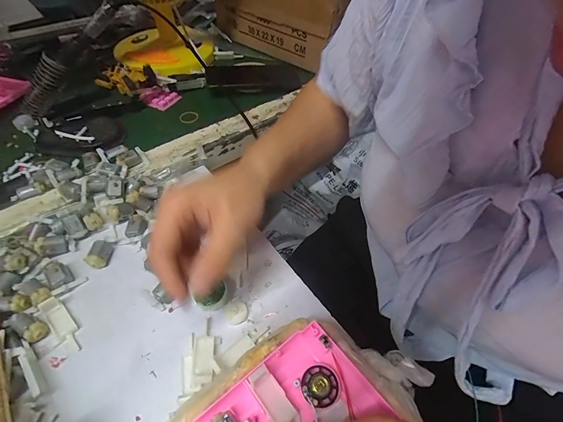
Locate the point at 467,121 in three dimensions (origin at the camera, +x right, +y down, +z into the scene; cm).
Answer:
(11.4, -5.5, 18.6)

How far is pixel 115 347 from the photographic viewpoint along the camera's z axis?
0.926ft

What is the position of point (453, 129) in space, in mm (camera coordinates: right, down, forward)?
(108, -51, 190)

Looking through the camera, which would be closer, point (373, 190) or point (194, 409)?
point (194, 409)

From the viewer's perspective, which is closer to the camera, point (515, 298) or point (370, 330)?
point (515, 298)

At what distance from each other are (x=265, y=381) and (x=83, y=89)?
0.572 metres

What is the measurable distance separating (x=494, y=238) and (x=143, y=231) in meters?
0.335

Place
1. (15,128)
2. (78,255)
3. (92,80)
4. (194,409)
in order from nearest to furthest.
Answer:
(194,409) < (78,255) < (15,128) < (92,80)

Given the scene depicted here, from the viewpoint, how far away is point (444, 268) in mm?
234

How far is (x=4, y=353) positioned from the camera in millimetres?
253

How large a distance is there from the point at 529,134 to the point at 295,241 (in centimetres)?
87.3

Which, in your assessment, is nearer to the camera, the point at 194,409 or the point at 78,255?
the point at 194,409

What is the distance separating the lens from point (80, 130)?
1.450 feet

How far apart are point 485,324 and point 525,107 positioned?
0.151 meters

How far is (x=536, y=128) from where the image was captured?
164mm

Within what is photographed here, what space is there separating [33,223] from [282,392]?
33.2cm

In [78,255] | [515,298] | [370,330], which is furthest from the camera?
[370,330]

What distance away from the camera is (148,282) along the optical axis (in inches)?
12.70

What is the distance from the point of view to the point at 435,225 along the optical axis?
205 millimetres

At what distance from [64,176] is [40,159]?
0.082 meters

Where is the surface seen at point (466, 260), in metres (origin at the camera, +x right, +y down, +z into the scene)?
(0.135, 0.036, 0.220)

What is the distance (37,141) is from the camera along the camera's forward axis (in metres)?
0.449

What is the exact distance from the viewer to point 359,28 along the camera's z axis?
27.7 centimetres
